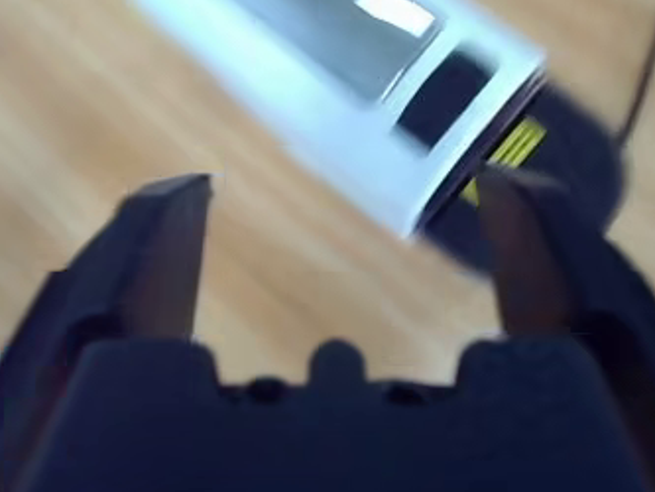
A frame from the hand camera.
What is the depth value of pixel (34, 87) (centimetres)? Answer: 51.1cm
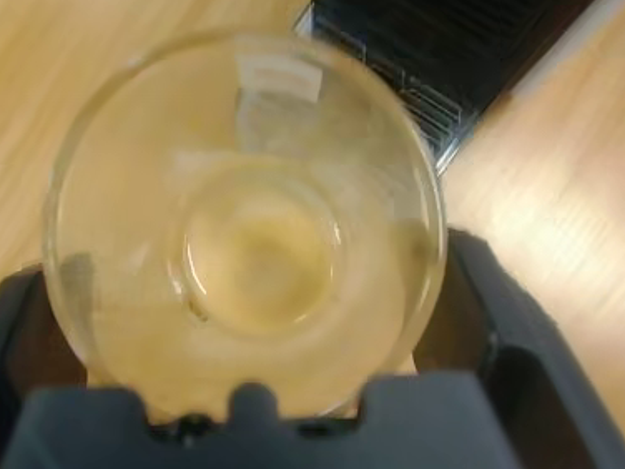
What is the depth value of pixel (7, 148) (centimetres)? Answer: 23.6cm
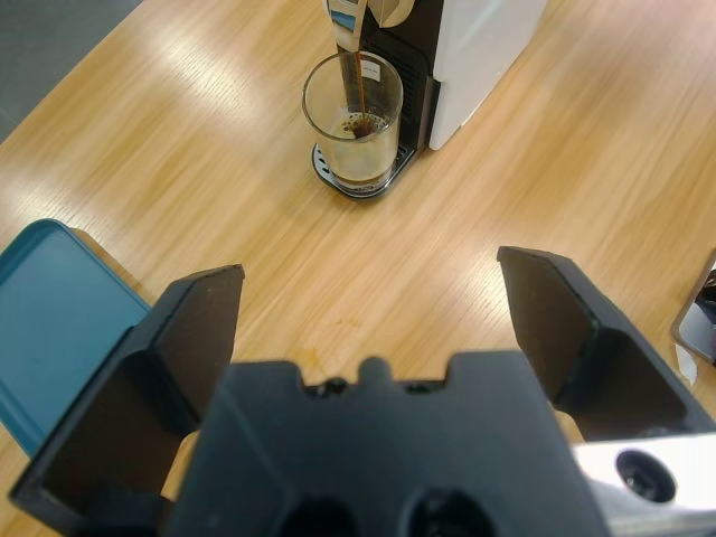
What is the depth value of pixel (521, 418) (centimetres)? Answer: 4.8cm
